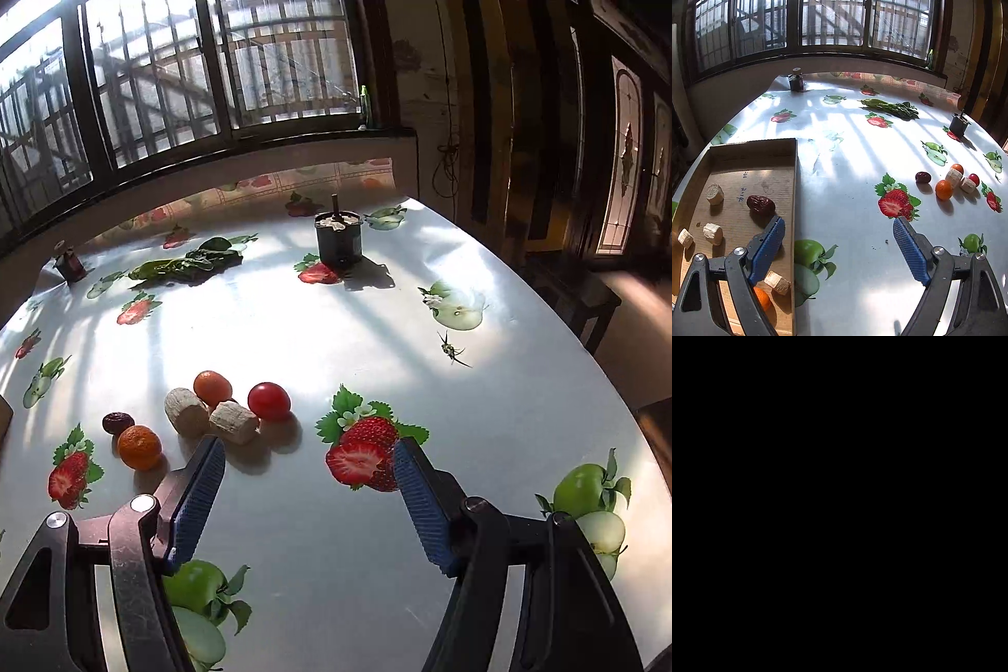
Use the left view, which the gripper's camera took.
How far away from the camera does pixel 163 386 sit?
27.0cm

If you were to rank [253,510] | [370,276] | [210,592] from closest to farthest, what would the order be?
[210,592] < [253,510] < [370,276]

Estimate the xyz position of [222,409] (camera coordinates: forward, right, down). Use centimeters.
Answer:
(21.6, -8.2, 5.3)

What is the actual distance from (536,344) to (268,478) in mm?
255

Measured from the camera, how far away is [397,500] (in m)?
0.18

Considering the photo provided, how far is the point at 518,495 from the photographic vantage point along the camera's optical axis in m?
0.17

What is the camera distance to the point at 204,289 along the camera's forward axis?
1.320 ft

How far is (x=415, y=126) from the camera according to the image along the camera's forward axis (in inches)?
44.38

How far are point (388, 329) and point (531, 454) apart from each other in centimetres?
17.6

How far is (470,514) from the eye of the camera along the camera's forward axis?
68 mm

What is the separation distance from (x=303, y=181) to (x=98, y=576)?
0.69 metres

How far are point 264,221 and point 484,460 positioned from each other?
0.55 metres

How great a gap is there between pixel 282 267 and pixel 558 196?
1.33 m

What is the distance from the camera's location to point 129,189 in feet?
3.34

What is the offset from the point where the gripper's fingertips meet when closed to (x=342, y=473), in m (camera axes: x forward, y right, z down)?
(0.071, 0.016, 0.047)

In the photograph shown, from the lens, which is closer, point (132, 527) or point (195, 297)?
point (132, 527)

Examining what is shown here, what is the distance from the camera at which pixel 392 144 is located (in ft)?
3.81

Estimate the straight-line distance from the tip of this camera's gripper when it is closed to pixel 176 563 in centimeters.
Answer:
7.8

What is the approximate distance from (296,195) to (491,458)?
0.60 meters

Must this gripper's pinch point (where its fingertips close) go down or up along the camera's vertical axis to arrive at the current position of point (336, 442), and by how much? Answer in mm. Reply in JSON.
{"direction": "down", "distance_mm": 30}

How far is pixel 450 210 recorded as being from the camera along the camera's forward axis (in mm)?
1367

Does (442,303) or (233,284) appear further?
(233,284)

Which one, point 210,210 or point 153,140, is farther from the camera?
point 153,140

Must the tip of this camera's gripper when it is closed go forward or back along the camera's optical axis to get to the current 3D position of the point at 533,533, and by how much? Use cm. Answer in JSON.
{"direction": "back", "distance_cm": 6.5}

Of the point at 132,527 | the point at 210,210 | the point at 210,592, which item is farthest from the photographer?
the point at 210,210

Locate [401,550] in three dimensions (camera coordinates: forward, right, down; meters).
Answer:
(0.154, 0.041, 0.125)

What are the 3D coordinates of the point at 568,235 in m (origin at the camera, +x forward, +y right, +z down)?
(1.159, 1.115, -0.493)
